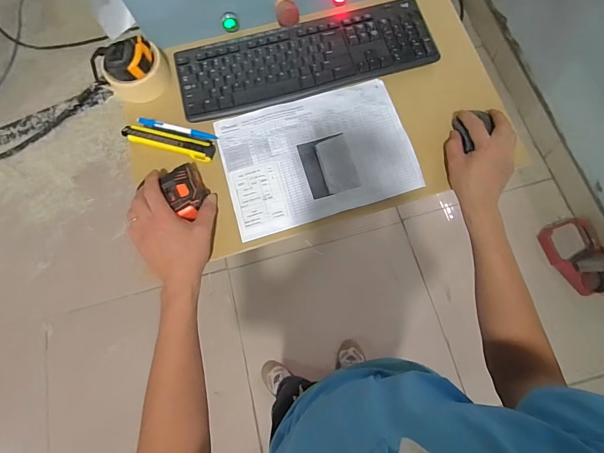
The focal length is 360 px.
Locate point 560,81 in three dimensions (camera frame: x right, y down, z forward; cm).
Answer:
(117.4, -65.7, 154.7)

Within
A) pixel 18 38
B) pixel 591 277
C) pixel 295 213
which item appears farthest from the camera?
pixel 18 38

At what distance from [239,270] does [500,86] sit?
1.571m

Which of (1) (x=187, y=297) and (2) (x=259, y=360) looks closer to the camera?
(1) (x=187, y=297)

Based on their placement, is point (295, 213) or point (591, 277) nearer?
point (295, 213)

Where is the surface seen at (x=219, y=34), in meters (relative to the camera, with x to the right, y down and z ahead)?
(-0.145, -0.342, 0.640)

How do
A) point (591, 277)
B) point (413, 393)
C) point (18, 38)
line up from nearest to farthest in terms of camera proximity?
point (413, 393) < point (591, 277) < point (18, 38)

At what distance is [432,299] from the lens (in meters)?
1.517

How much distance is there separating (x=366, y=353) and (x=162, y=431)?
1215 millimetres

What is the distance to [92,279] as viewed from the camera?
5.883ft

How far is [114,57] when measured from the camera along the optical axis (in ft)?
1.859

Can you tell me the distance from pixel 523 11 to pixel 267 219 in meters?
1.797

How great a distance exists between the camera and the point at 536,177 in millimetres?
1707

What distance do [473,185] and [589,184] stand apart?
1.409 meters

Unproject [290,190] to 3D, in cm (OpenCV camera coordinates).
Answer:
(-1.7, -5.6, 56.0)

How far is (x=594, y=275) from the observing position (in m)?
1.503

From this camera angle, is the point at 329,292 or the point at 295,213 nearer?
the point at 295,213

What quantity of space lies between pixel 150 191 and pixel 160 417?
282 millimetres

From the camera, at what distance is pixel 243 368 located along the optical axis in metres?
1.515

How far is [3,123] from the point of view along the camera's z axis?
73.82 inches

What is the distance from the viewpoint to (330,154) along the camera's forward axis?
575 millimetres

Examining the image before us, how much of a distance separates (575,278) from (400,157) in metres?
1.341

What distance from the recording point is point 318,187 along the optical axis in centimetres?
56.2
